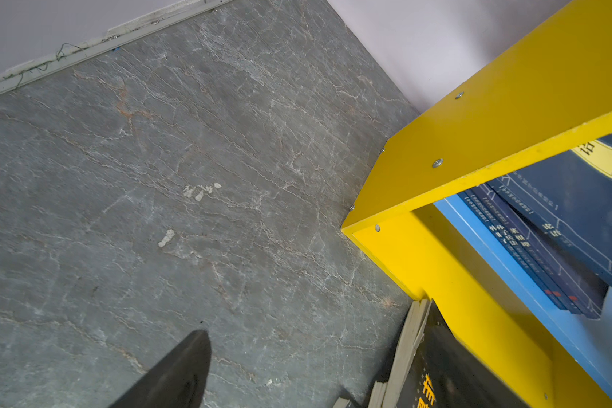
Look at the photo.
Input: If the gripper moves left in the camera's view, relative to the navy book seen at (x=586, y=193) is it heading away from it or toward it?
Options: away from it | toward it
Output: away from it
Input: Measured horizontally, which side edge of the photo is a shorter distance from the yellow label seen at (x=598, y=154): left or right?
Options: right | left
Output: right
Input: Starting from the centre of the picture, which direction leads toward the yellow label seen at (x=598, y=154), left or right?
Options: right | left
Output: right
